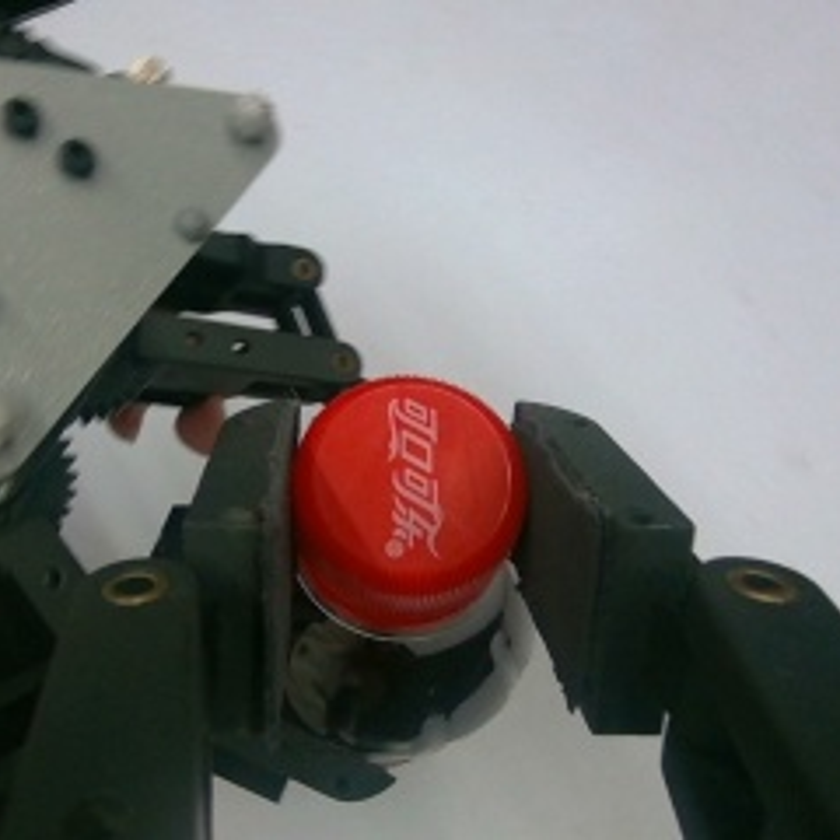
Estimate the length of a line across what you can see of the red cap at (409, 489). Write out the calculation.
Real span ≈ 3.0 cm
Edge pixels: (409, 379), (409, 631)
Apparent span = 631 − 379 = 252 px
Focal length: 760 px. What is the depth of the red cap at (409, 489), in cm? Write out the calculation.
Depth = focal length × real span / apparent span = 760 × 3.0 / 252 = 9.0 cm
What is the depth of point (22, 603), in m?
0.128
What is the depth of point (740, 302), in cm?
33.1
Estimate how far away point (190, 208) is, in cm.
9.3
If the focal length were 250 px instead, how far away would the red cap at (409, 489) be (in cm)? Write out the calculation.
Depth = focal length × real span / apparent span = 250 × 3.0 / 252 = 3.0 cm
